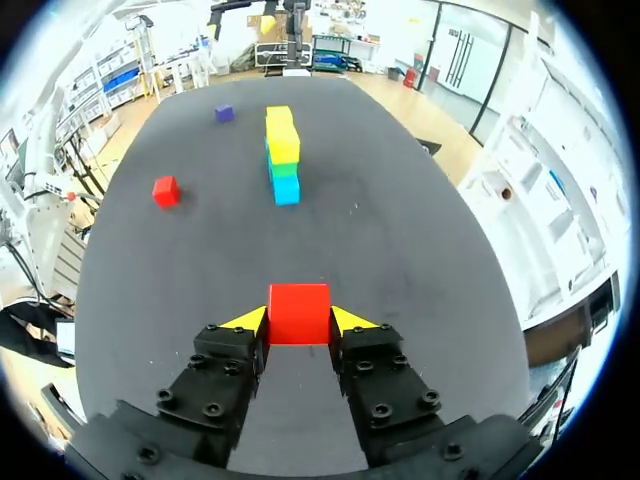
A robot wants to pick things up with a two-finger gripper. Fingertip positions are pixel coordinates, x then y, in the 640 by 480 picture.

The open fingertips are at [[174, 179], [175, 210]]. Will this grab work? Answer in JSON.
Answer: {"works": true}

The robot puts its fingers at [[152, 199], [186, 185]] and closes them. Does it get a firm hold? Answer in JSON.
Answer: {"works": true}

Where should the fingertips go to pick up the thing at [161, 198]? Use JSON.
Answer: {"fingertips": [[151, 215], [185, 177]]}

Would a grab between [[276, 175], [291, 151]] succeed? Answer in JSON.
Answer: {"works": false, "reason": "finger_hits_object"}

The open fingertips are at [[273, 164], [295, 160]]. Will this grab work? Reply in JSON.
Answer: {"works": false, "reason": "too_narrow"}

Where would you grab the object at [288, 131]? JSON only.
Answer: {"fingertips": [[258, 147], [300, 143]]}

